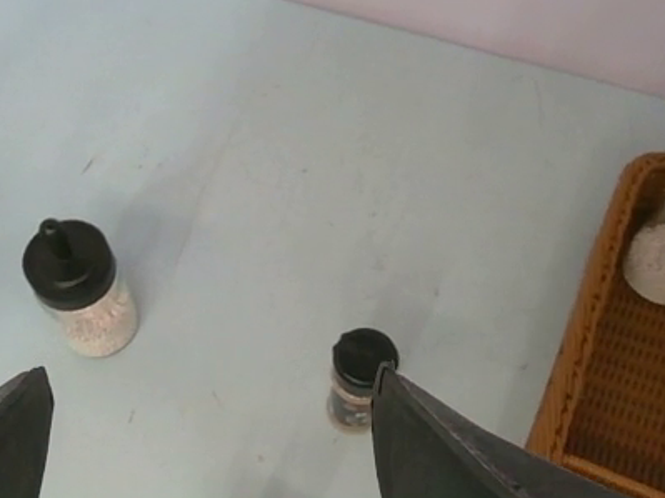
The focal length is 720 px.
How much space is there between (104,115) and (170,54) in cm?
9.9

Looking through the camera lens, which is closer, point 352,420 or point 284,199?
point 352,420

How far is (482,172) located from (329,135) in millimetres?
139

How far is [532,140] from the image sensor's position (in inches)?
27.02

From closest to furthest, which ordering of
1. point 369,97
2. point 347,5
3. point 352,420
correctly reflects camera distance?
point 352,420 < point 369,97 < point 347,5

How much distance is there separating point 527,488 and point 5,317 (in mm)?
559

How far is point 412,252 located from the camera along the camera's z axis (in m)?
0.620

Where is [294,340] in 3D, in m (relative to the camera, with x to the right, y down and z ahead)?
(-0.032, 0.073, 0.570)

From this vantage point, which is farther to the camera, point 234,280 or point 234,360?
point 234,280

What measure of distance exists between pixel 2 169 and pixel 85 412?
26.2 centimetres

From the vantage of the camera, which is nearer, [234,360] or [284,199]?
[234,360]

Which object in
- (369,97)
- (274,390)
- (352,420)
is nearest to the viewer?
(352,420)

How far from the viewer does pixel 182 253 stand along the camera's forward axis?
606 millimetres

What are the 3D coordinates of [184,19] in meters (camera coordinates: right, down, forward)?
(-0.157, -0.239, 0.752)

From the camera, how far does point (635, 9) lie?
26.07 inches

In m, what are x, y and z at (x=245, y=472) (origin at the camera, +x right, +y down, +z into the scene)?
(-0.064, 0.163, 0.513)

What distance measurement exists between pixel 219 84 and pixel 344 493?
407mm

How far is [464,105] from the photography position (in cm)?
70.5

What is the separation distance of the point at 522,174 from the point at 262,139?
9.11 inches

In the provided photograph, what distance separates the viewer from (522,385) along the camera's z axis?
1.850ft

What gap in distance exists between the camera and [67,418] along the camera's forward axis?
1.716 feet

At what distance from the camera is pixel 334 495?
50.9cm

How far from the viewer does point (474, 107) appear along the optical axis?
0.704 m
